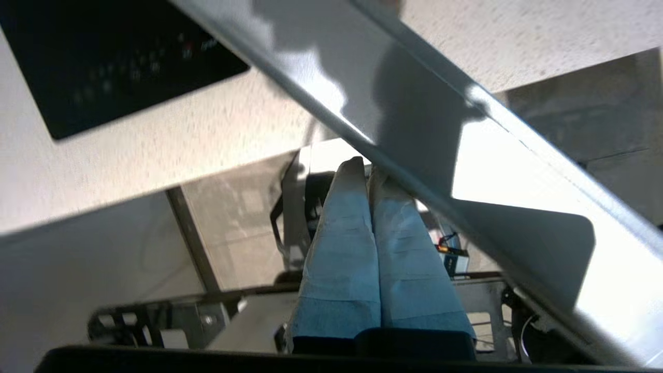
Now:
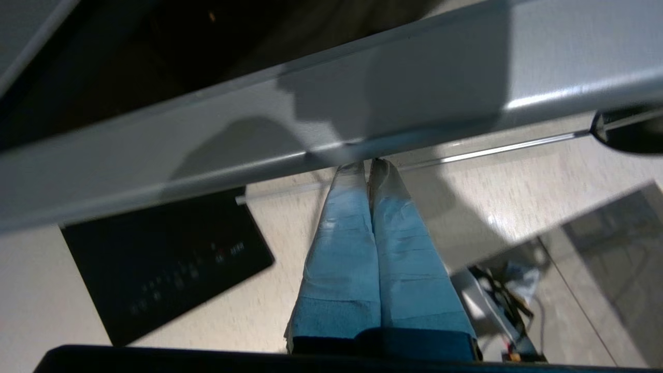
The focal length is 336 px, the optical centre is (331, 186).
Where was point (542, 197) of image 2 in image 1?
[547, 45]
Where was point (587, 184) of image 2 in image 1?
[595, 39]
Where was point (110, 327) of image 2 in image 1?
[48, 117]
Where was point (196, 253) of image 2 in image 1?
[159, 42]
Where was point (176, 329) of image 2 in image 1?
[127, 128]
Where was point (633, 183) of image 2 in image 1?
[639, 45]
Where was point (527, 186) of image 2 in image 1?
[537, 30]
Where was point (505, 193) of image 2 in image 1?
[513, 33]
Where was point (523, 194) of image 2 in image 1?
[530, 37]
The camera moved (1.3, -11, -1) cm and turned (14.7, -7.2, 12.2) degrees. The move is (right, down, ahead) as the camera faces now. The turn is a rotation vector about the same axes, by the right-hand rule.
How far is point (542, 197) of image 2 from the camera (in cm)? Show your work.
In image 1: (547, 45)
Lens distortion: small
Without the rotation = (547, 45) rotated by (-14.7, 7.2, -12.2) degrees = (562, 85)
Parallax in y = 85 − 197 = -112 px
Pixels from centre = 85 − 186 = -101 px
Depth = (focal length × move down − pixels from centre × move ahead) / parallax = (336 × (-11) − (-101) × (-1)) / (-112) = (-3696 − 101) / (-112) = -3797 / (-112) = 33.9 cm
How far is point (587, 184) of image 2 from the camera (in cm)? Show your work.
In image 1: (595, 39)
Lens distortion: small
Without the rotation = (595, 39) rotated by (-14.7, 7.2, -12.2) degrees = (609, 68)
Parallax in y = 68 − 184 = -116 px
Pixels from centre = 68 − 186 = -118 px
Depth = (focal length × move down − pixels from centre × move ahead) / parallax = (336 × (-11) − (-118) × (-1)) / (-116) = (-3696 − 118) / (-116) = -3814 / (-116) = 32.9 cm
